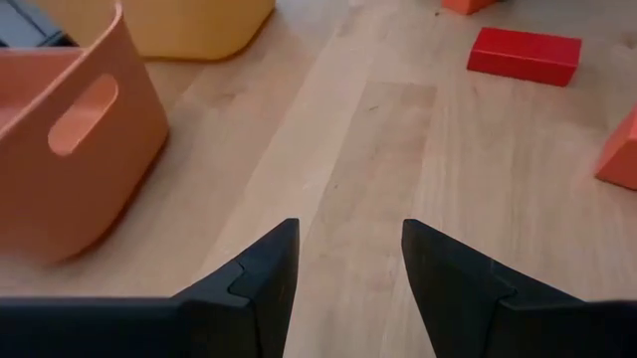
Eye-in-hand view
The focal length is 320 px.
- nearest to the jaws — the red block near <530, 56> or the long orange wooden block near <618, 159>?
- Go with the long orange wooden block.
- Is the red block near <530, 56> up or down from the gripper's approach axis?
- You'd move up.
